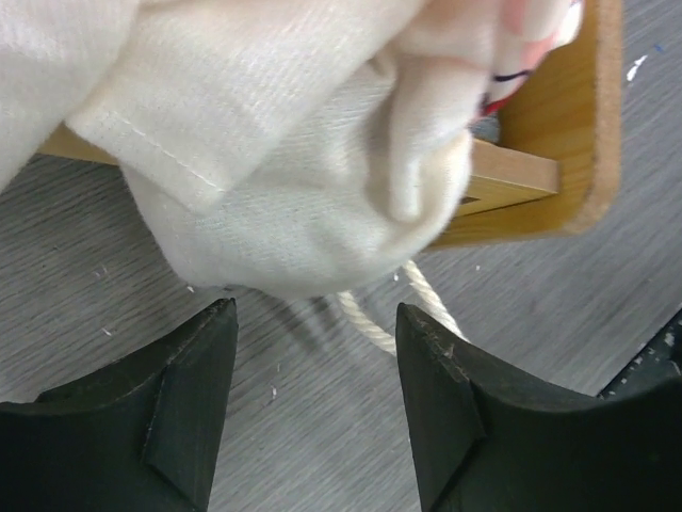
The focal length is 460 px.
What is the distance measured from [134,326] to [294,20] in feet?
0.455

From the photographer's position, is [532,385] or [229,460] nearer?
[532,385]

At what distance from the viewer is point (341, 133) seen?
0.096m

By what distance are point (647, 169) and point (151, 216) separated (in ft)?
1.038

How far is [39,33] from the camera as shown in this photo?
0.062 metres

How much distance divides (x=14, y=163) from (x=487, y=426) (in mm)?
87

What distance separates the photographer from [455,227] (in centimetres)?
17.1

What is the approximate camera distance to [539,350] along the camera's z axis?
0.256 meters

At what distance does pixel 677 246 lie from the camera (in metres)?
0.311

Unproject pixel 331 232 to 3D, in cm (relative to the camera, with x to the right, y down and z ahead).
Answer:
(-0.2, -0.6, 11.1)

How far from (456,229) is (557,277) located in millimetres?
127

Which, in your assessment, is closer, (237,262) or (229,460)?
(237,262)

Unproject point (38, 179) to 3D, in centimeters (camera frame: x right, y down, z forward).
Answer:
(-11.1, -2.8, 16.3)

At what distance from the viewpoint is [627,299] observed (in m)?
0.288

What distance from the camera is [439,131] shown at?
3.68 inches

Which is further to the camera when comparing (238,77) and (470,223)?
(470,223)

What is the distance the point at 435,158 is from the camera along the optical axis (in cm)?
10.3

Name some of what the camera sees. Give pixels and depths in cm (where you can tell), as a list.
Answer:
- hanging cream ruffle (297,203): 10.7 cm
- white cord (364,324)
